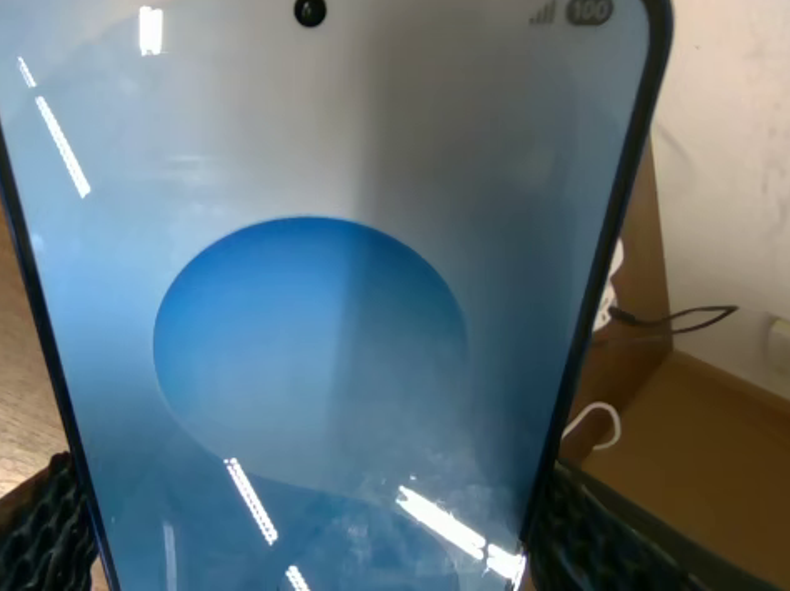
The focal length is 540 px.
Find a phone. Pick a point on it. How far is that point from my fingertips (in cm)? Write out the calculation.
Where the fingertips would meet: at (310, 483), depth ~ 9.5 cm
Phone: at (317, 172), depth ~ 6.6 cm
Ahead = object depth - fingertip depth = 6.6 - 9.5 = -2.9 cm
Right of the fingertips ~ 0.1 cm
Down from the fingertips ~ -4.8 cm
Total distance = sqrt(ahead**2 + right**2 + down**2) = sqrt((-2.9)**2 + 0.1**2 + (-4.8)**2) = 5.6 cm
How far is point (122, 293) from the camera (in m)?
0.07
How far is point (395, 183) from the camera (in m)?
0.07
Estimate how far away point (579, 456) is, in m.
0.92
